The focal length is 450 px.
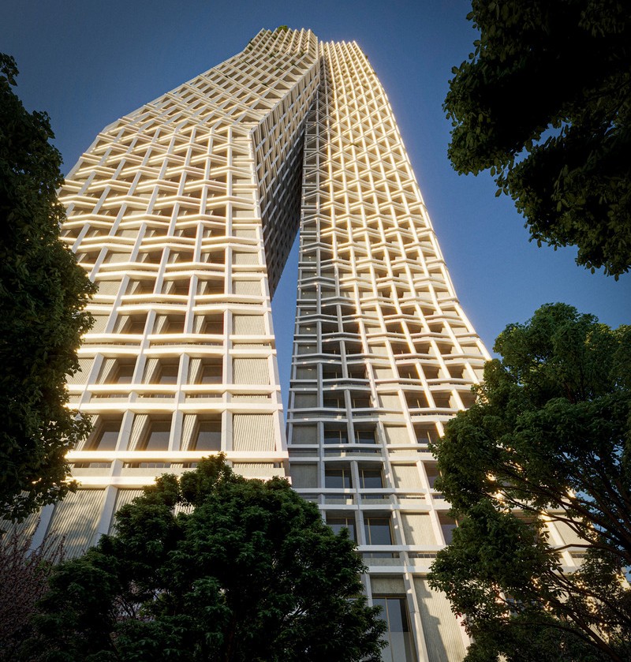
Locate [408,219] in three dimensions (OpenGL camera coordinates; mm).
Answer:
(9222, 11066, -44906)

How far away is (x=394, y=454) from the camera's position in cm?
2416

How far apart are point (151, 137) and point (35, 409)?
3728 cm

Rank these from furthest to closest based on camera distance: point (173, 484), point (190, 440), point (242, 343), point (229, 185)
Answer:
point (229, 185)
point (242, 343)
point (190, 440)
point (173, 484)

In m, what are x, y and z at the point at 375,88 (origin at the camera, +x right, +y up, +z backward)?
(9.15, 36.72, -68.44)

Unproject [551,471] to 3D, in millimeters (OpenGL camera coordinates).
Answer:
(4981, -2960, -9516)

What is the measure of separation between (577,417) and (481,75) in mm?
6594

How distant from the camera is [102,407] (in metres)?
18.3

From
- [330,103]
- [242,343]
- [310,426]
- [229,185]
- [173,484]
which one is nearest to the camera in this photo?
[173,484]

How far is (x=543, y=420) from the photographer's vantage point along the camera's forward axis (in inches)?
366

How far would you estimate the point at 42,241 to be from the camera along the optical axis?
886cm

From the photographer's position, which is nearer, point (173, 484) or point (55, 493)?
point (55, 493)

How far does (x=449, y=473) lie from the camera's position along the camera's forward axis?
11781 millimetres

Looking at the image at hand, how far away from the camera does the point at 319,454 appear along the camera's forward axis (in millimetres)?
23953

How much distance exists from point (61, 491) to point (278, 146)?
151 feet

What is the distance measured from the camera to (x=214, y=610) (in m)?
7.25

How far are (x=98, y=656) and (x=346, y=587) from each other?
4.59 metres

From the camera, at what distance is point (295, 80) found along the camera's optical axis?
57.8m

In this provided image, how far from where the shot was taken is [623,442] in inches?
357

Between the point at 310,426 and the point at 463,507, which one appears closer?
the point at 463,507

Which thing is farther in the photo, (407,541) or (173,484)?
(407,541)

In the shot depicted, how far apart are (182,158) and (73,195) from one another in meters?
8.85

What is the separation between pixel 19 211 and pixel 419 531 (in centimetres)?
1977
